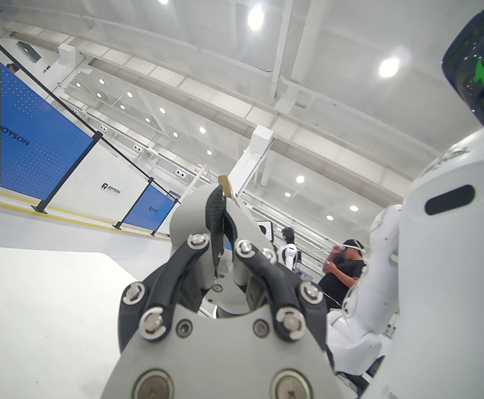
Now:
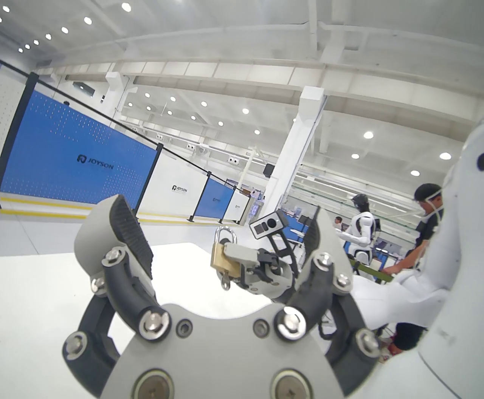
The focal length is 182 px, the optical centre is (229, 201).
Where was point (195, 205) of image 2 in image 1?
[127, 211]
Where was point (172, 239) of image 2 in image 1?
[86, 246]
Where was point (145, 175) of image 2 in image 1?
[69, 163]
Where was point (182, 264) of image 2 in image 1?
[81, 278]
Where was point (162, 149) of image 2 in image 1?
[101, 139]
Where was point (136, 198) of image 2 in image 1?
[50, 188]
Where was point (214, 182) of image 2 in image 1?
[155, 190]
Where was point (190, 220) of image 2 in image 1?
[116, 226]
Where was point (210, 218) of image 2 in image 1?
[142, 228]
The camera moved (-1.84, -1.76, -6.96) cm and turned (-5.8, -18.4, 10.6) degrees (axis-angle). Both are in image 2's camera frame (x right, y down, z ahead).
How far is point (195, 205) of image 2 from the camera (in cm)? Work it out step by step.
Same point in image 1: (127, 211)
Lens distortion: small
Corrected for the turn = (127, 211) rotated by (5.8, 18.4, -10.6) degrees = (196, 204)
Disparity in x = 196 - 195 = 1 px, too small to triangulate
Depth by eye: about 394.7 cm
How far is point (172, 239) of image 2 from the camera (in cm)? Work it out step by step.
Same point in image 1: (86, 246)
Lens distortion: too large to triangulate
Depth by eye: about 252.1 cm
